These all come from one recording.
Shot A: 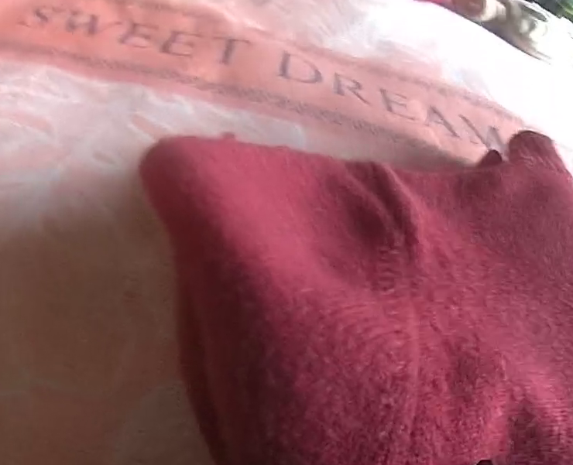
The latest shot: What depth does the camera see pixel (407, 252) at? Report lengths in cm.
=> 15.9 centimeters
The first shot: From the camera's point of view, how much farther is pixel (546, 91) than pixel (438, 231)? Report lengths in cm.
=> 36.3 centimeters
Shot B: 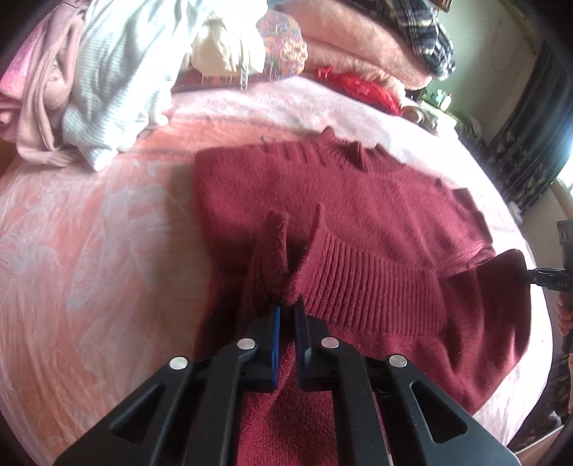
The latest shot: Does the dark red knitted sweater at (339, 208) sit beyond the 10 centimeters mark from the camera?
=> yes
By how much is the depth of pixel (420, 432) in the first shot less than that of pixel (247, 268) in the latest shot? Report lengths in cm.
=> 5.6 centimeters
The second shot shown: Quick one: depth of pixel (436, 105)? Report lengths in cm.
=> 114.1 centimeters
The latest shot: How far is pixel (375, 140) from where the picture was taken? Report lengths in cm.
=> 38.3 centimeters
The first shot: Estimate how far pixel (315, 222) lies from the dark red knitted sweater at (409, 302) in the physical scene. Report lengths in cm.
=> 4.3 centimeters
